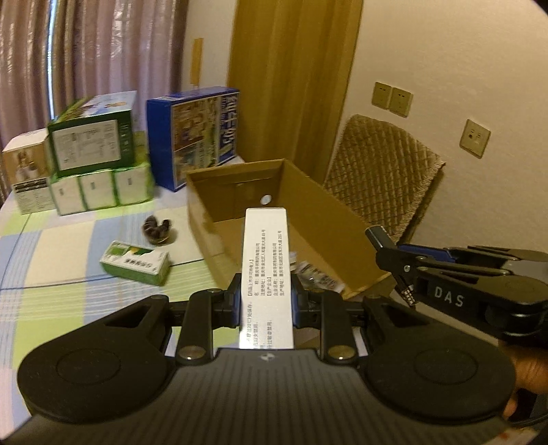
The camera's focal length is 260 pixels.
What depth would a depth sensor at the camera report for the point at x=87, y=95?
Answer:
Roughly 106.7 cm.
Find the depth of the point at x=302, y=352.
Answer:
Roughly 6.2 cm.
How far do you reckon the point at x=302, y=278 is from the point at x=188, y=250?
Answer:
Roughly 21.8 cm.
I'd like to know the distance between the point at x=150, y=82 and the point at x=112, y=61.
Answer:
Roughly 28.1 cm.
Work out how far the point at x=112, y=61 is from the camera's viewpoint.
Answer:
Roughly 102.4 cm.
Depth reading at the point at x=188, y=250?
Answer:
Roughly 46.7 cm.
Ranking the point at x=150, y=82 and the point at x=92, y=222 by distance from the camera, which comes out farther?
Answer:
The point at x=150, y=82.
